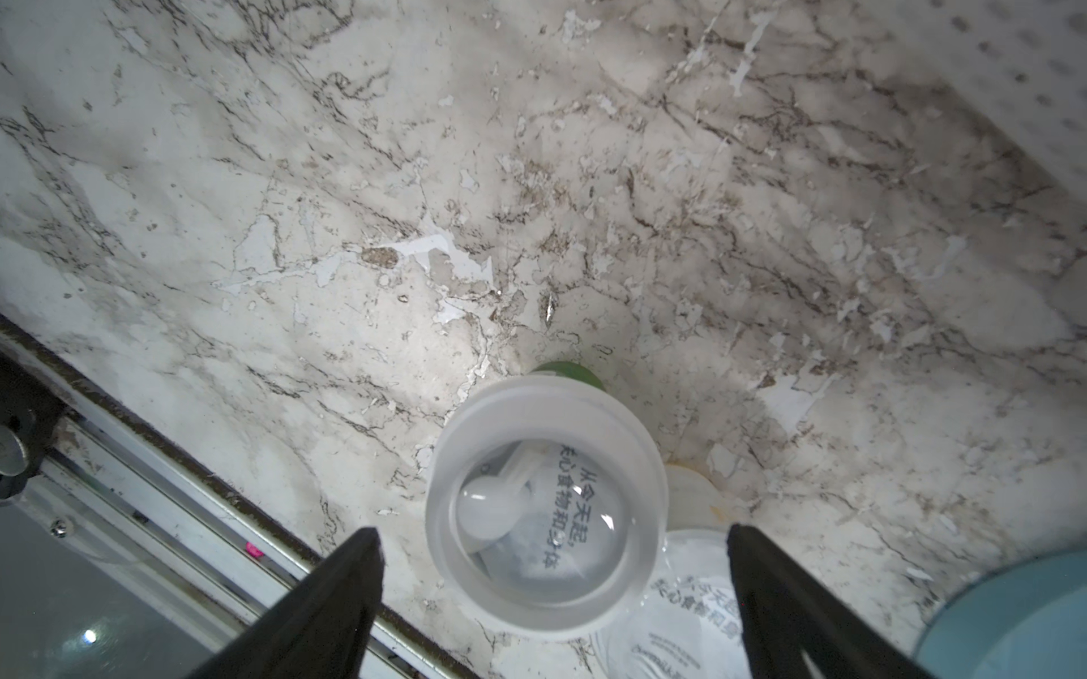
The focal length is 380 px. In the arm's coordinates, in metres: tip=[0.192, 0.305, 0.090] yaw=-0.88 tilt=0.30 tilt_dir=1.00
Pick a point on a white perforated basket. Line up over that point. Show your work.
White perforated basket: at (960, 29)
Going straight down, the gripper lands at: (552, 524)
Error right in the picture ≈ 0.134 m
Error up in the picture ≈ 0.141 m
Picture right, in the arm's axes = (cos(yaw), sin(yaw)) = (cos(-0.88), sin(-0.88)) = (0.637, -0.771)
Picture up, in the arm's axes = (-sin(yaw), cos(yaw)) = (0.771, 0.637)
Move = error right · picture right + error up · picture up = 0.134 · (0.637, -0.771) + 0.141 · (0.771, 0.637) = (0.194, -0.013) m
Goal = tip + move = (0.192, 0.305) + (0.194, -0.013) = (0.386, 0.292) m
Length of the move = √(0.194² + (-0.013)²) = 0.194 m
Already lined up (within 0.02 m)? 0.194 ≥ 0.02, so no
